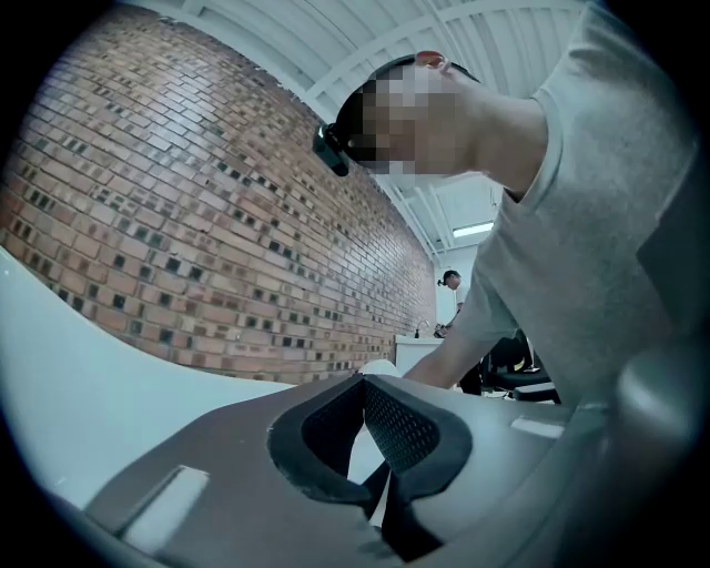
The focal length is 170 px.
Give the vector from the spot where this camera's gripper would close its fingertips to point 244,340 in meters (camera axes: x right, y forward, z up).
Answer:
(-0.464, 0.468, -0.164)

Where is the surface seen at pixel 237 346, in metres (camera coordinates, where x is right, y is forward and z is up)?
(-0.472, 0.552, -0.239)

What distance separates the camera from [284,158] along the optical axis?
0.798 metres

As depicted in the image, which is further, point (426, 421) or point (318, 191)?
point (318, 191)

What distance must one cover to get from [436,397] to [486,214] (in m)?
3.421

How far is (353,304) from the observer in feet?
3.751

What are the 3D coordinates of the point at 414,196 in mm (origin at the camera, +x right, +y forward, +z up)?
(780, 2120, 1250)

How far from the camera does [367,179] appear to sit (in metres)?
1.571

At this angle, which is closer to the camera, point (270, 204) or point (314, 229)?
point (270, 204)

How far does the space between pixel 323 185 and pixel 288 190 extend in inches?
12.22

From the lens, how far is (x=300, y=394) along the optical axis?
0.258 feet

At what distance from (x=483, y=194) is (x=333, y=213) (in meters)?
2.443

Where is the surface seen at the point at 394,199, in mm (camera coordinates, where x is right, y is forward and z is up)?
(462, 1996, 1125)

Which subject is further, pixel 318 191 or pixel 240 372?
pixel 318 191

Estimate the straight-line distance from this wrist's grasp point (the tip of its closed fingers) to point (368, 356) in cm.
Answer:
120.8

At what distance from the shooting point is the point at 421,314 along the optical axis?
229.8cm

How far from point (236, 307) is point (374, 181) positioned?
180.3 centimetres

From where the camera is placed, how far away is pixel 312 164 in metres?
0.970

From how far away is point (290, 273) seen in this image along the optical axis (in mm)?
788

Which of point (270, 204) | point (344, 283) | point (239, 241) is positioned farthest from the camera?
point (344, 283)

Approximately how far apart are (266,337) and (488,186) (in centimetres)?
308.4

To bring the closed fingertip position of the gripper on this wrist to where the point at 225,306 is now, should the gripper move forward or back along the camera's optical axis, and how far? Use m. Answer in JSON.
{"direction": "forward", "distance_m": 0.428}

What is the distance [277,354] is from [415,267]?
2.128m

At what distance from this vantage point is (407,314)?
1.888 metres

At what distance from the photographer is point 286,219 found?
0.797 m

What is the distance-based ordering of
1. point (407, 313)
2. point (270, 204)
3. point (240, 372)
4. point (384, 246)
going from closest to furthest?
1. point (240, 372)
2. point (270, 204)
3. point (384, 246)
4. point (407, 313)

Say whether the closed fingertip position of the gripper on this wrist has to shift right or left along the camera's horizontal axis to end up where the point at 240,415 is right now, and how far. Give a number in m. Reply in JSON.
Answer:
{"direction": "left", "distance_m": 0.059}
